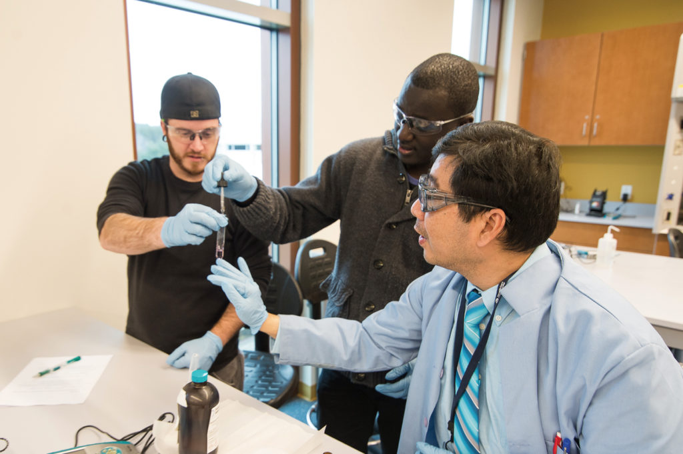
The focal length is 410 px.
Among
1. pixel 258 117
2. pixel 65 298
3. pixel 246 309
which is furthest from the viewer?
pixel 258 117

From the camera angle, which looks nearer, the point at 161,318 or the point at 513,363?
the point at 513,363

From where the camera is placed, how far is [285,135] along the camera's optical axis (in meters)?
2.49

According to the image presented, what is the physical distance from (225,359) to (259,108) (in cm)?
158

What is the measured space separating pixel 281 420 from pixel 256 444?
10 cm

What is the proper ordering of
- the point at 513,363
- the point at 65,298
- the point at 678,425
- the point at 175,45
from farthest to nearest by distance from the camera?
the point at 175,45, the point at 65,298, the point at 513,363, the point at 678,425

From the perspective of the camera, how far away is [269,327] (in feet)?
3.88

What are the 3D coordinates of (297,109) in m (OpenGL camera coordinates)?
(-0.26, 0.70, -2.48)

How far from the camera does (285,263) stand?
8.79ft

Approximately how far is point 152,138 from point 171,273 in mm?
831

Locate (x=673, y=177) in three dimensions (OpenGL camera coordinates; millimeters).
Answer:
(3085, 458, -3842)

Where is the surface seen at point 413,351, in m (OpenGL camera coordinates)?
(0.22, -0.38, -1.25)

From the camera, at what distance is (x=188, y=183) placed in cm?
156

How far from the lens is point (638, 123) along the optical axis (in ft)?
13.4

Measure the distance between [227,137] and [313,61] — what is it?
66 centimetres

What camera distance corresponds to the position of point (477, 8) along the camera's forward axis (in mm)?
4328

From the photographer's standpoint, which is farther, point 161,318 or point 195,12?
point 195,12

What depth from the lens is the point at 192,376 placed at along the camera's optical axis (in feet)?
2.79

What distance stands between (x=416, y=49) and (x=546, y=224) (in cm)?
247

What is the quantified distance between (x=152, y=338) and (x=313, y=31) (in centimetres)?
179

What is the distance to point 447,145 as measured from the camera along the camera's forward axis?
981 mm

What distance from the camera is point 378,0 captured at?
264 cm

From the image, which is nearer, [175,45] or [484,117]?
[175,45]
